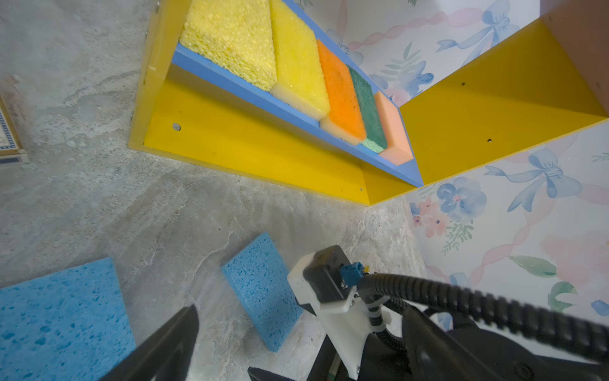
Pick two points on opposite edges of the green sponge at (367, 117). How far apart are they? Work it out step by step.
Real span ≈ 12.5 cm
Edges: (353, 69), (377, 152)
Span in pixels = √((377 − 353)² + (152 − 69)²) = 86 px
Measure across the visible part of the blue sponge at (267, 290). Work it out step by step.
Real span ≈ 12.1 cm
Edges: (243, 249), (291, 329)
Span in pixels = √((291 − 243)² + (329 − 249)²) = 93 px
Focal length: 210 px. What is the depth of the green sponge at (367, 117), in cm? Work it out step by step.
Distance from the camera = focal length × real span / span in pixels = 210 × 12.5 / 86 = 30.5 cm
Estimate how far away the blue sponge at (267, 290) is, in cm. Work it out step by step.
Distance from the camera = focal length × real span / span in pixels = 210 × 12.1 / 93 = 27.3 cm
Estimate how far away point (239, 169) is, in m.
0.313
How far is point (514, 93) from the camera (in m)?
0.379
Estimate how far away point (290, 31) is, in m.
0.225
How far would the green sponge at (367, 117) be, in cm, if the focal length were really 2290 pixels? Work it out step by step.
Distance from the camera = focal length × real span / span in pixels = 2290 × 12.5 / 86 = 332.8 cm
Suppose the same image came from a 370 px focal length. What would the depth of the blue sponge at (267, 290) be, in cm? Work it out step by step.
Distance from the camera = focal length × real span / span in pixels = 370 × 12.1 / 93 = 48.1 cm
